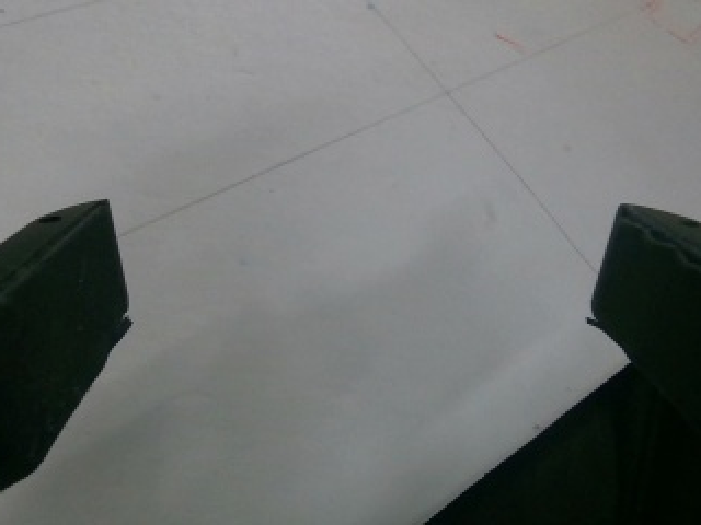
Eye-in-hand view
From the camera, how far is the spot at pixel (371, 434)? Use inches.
4.8 inches
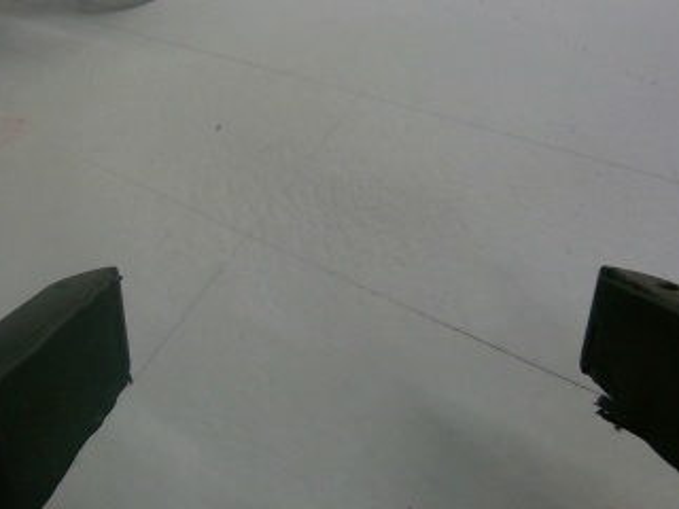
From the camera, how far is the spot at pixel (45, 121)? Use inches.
9.0 inches
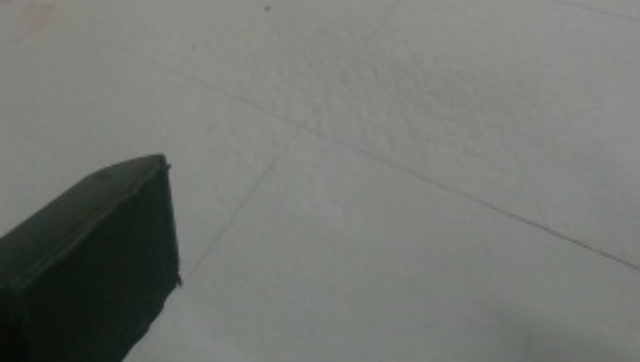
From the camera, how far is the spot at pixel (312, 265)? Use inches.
6.3 inches
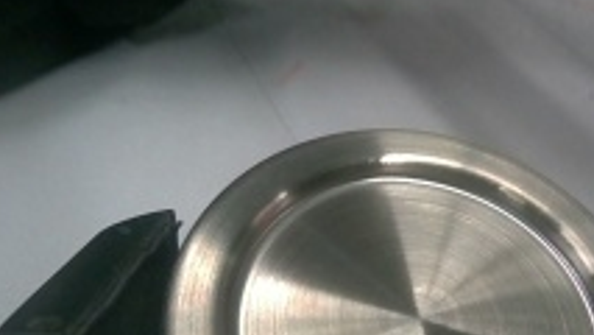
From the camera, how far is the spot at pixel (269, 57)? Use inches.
8.0 inches
